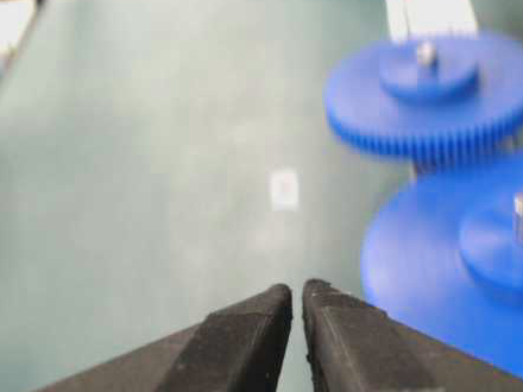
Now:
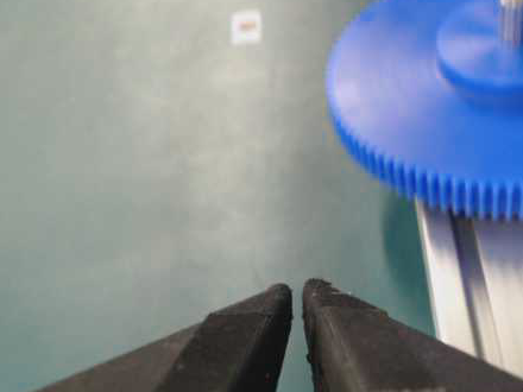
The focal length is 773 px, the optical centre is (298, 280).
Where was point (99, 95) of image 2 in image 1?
[149, 245]
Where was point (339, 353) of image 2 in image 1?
on the gripper
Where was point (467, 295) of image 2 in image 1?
out of view
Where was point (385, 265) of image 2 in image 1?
out of view
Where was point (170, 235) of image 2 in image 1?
hidden
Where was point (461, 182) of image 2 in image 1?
hidden
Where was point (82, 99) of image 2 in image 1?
[134, 247]
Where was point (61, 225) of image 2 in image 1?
hidden
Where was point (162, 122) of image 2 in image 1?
[206, 275]
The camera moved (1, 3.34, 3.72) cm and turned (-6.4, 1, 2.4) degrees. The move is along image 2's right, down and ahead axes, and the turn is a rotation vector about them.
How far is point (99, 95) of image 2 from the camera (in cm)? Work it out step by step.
In image 1: (149, 245)
Lens distortion: small
Corrected for the turn = (149, 245) rotated by (6.4, -1, -2.4) degrees = (130, 164)
Shift in y = 164 - 95 = 69 px
Pixels from centre = 164 - 280 = -116 px
Depth = (focal length * move down - pixels from centre * move ahead) / shift = (773 * 3.34 - (-116) * 3.72) / 69 = (2581.82 - (-431.52)) / 69 = 3013.34 / 69 = 43.7 cm
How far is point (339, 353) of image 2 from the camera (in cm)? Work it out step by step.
In image 1: it moves with the camera, so can't triangulate
Depth by eye: about 11.3 cm
